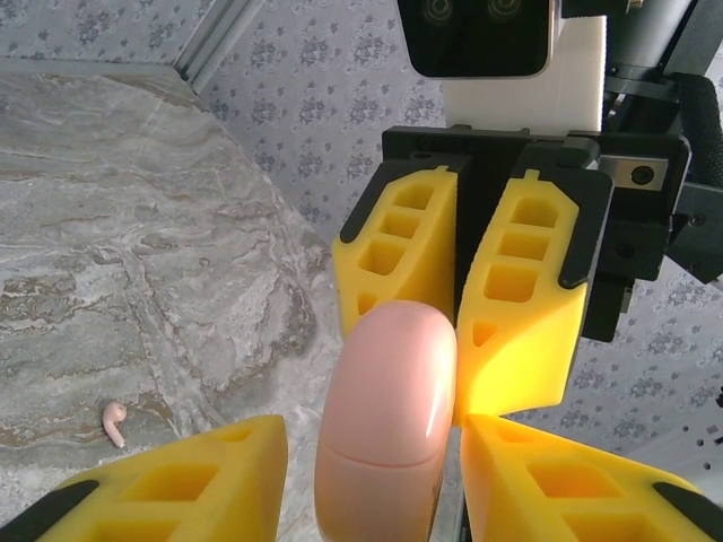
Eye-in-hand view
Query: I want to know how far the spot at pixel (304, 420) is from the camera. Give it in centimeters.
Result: 46.5
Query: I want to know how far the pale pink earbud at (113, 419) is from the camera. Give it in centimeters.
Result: 32.4
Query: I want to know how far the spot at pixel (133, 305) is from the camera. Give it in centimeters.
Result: 39.6
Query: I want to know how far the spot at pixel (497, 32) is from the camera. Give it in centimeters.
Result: 12.2
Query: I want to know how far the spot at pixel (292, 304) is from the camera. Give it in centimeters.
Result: 55.7
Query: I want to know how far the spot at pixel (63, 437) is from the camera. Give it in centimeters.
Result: 30.1
